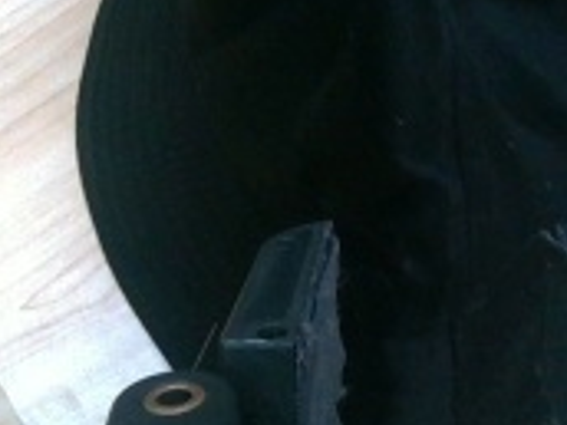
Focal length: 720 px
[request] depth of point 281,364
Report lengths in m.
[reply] Roughly 0.076 meters.
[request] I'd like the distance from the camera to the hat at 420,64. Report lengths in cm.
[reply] Roughly 12.8 centimeters.
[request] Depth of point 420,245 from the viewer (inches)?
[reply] Roughly 5.4 inches.
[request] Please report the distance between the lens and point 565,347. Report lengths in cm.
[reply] Roughly 9.2 centimeters.
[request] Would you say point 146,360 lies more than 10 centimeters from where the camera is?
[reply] Yes.
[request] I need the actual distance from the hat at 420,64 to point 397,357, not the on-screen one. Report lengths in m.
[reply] Roughly 0.060 meters.
